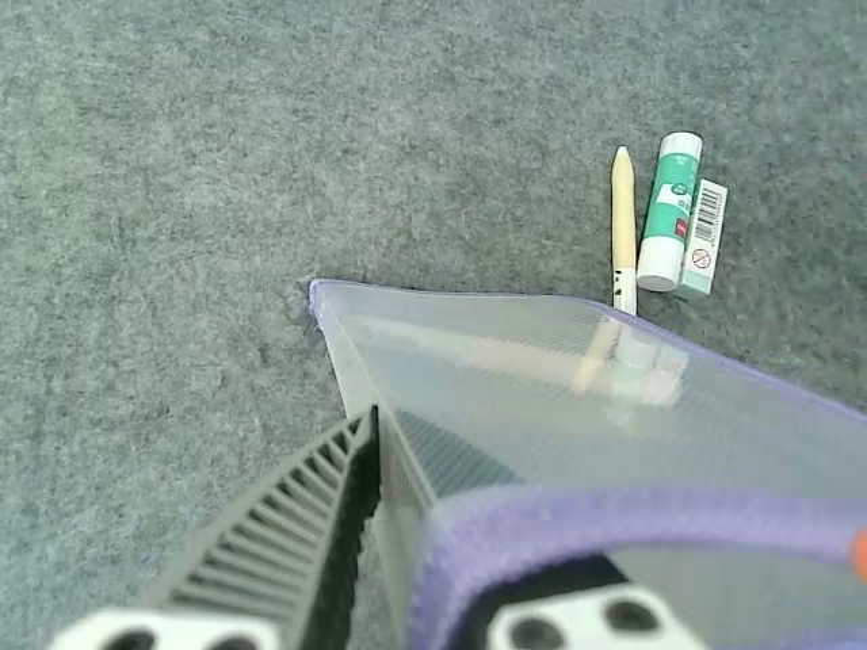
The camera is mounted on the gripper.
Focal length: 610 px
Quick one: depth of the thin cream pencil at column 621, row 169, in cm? About 31.6 cm
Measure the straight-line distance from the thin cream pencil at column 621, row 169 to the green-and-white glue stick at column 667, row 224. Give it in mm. About 38 mm
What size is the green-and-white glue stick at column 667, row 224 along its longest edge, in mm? About 86 mm
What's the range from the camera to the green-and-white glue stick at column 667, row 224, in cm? About 30.3 cm
